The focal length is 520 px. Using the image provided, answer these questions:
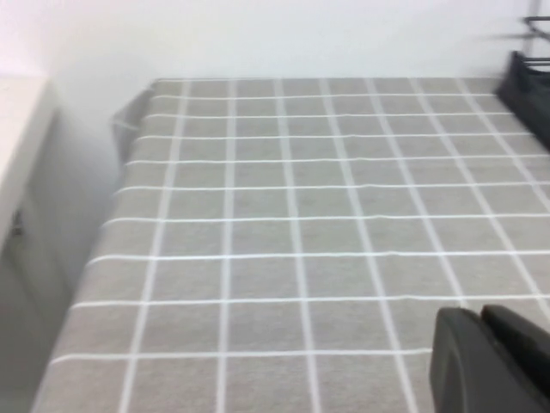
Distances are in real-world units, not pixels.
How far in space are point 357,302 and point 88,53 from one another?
0.396m

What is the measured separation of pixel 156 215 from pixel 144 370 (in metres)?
0.131

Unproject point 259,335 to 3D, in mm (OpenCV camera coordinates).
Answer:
(-7, 68, 304)

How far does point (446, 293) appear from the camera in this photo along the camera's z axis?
0.335 meters

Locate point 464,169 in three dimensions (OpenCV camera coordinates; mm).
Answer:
(164, -42, 446)

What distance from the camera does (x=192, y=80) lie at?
0.552 meters

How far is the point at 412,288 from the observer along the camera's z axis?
0.338 m

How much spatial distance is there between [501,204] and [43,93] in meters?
0.444

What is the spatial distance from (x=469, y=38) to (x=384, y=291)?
349 mm

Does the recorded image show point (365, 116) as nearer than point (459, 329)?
No

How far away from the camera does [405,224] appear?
0.385 m

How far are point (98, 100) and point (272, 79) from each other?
0.194 m

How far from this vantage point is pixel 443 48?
0.560 m

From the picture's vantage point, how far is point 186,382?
0.279 meters

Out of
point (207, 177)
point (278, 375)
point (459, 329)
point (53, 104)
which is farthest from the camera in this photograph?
point (53, 104)

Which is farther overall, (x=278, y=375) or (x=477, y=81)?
(x=477, y=81)

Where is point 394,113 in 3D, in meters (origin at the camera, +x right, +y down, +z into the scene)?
(0.121, -0.104, 0.518)

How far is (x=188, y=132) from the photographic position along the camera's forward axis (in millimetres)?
471

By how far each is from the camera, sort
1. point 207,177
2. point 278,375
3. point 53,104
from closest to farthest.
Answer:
1. point 278,375
2. point 207,177
3. point 53,104

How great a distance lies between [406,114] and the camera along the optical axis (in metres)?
0.516

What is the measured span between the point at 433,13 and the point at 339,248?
30.7 centimetres

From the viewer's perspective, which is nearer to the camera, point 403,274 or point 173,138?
point 403,274

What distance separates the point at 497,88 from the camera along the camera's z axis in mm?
573
